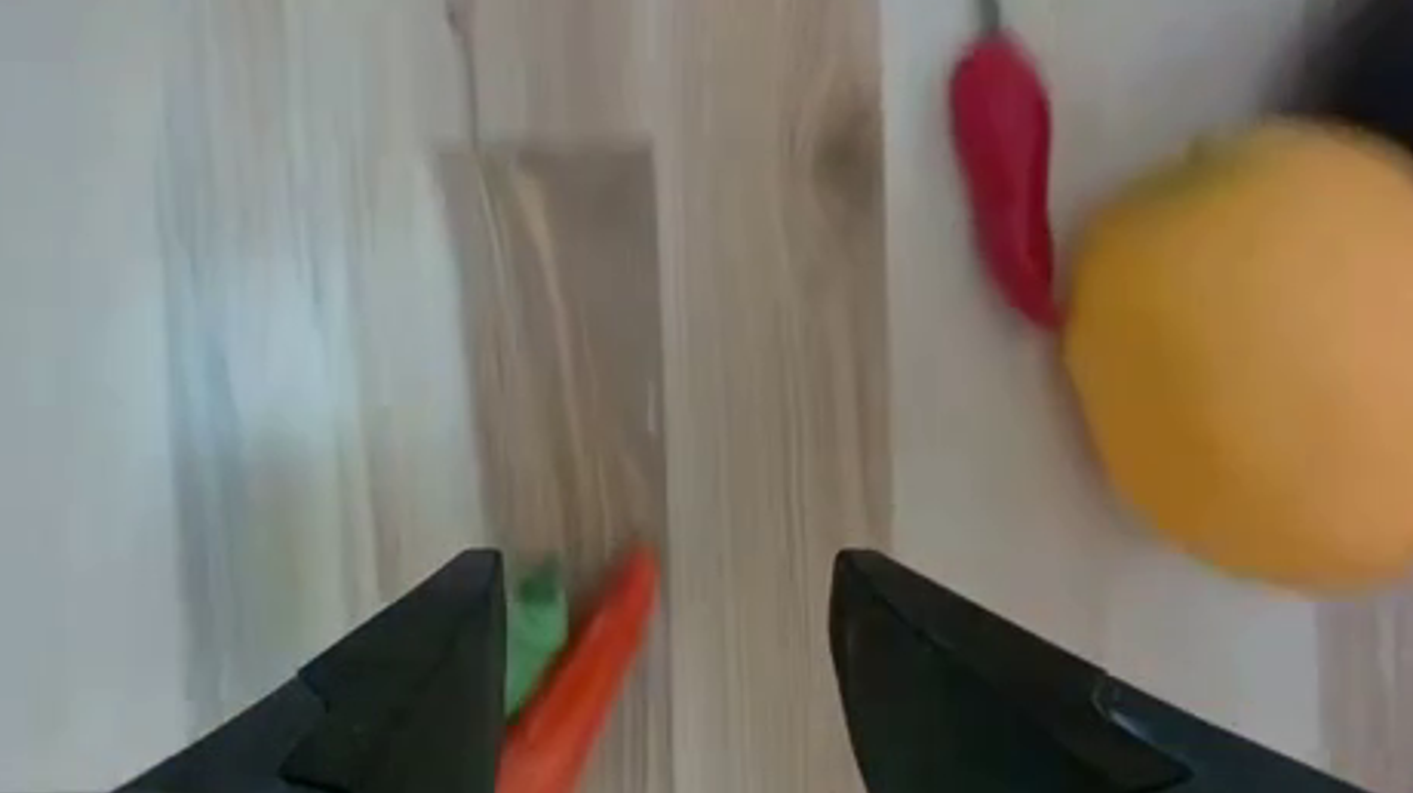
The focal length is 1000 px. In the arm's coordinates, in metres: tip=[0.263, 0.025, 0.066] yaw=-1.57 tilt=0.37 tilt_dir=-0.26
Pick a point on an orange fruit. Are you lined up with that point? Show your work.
Orange fruit: at (1282, 361)
Where the gripper would land: (595, 536)
Error right in the picture ≈ 0.097 m
Error up in the picture ≈ 0.029 m
Picture right, in the arm's axes = (cos(yaw), sin(yaw)) = (cos(-1.57), sin(-1.57)) = (0.001, -1.000)
Picture up, in the arm's axes = (-sin(yaw), cos(yaw)) = (1.000, 0.001)
Move = error right × picture right + error up × picture up = 0.097 × (0.001, -1.000) + 0.029 × (1.000, 0.001) = (0.029, -0.097) m
Target = tip + move = (0.263, 0.025) + (0.029, -0.097) = (0.292, -0.072) m
Distance to move = √(0.029² + (-0.097)²) = 0.101 m
Lined up (within 0.02 m)? 0.101 ≥ 0.02, so no
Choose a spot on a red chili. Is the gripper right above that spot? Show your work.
Red chili: at (1005, 170)
Where the gripper would land: (595, 536)
Error right in the picture ≈ 0.074 m
Error up in the picture ≈ 0.066 m
Picture right, in the arm's axes = (cos(yaw), sin(yaw)) = (cos(-1.57), sin(-1.57)) = (0.001, -1.000)
Picture up, in the arm's axes = (-sin(yaw), cos(yaw)) = (1.000, 0.001)
Move = error right × picture right + error up × picture up = 0.074 × (0.001, -1.000) + 0.066 × (1.000, 0.001) = (0.066, -0.074) m
Target = tip + move = (0.263, 0.025) + (0.066, -0.074) = (0.329, -0.049) m
Distance to move = √(0.066² + (-0.074)²) = 0.099 m
Lined up (within 0.02 m)? 0.099 ≥ 0.02, so no
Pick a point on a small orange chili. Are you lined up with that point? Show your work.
Small orange chili: at (575, 693)
Where the gripper would land: (595, 536)
Error right in the picture ≈ -0.004 m
Error up in the picture ≈ -0.026 m
Picture right, in the arm's axes = (cos(yaw), sin(yaw)) = (cos(-1.57), sin(-1.57)) = (0.001, -1.000)
Picture up, in the arm's axes = (-sin(yaw), cos(yaw)) = (1.000, 0.001)
Move = error right × picture right + error up × picture up = -0.004 × (0.001, -1.000) + (-0.026) × (1.000, 0.001) = (-0.026, 0.004) m
Target = tip + move = (0.263, 0.025) + (-0.026, 0.004) = (0.237, 0.029) m
Distance to move = √((-0.026)² + 0.004²) = 0.026 m
Lined up (within 0.02 m)? 0.026 ≥ 0.02, so no
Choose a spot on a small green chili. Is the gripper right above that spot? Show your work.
Small green chili: at (532, 637)
Where the gripper would land: (595, 536)
Error right in the picture ≈ -0.012 m
Error up in the picture ≈ -0.016 m
Picture right, in the arm's axes = (cos(yaw), sin(yaw)) = (cos(-1.57), sin(-1.57)) = (0.001, -1.000)
Picture up, in the arm's axes = (-sin(yaw), cos(yaw)) = (1.000, 0.001)
Move = error right × picture right + error up × picture up = -0.012 × (0.001, -1.000) + (-0.016) × (1.000, 0.001) = (-0.016, 0.012) m
Target = tip + move = (0.263, 0.025) + (-0.016, 0.012) = (0.247, 0.037) m
Distance to move = √((-0.016)² + 0.012²) = 0.02000 m
Lined up (within 0.02 m)? 0.02000 ≥ 0.02, so no
